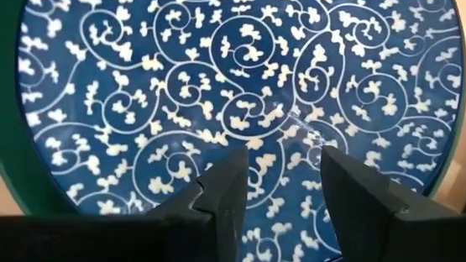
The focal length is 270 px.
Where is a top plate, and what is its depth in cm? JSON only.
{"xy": [191, 59], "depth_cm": 14.0}
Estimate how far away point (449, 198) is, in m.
0.17
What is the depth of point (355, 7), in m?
0.15
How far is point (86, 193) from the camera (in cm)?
12.5
